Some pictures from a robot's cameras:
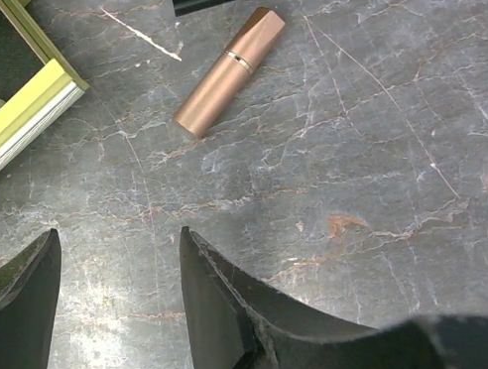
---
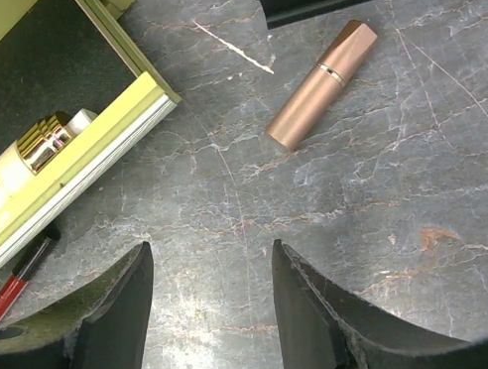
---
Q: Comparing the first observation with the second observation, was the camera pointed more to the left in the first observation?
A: No
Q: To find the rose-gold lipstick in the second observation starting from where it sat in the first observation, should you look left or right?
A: Right
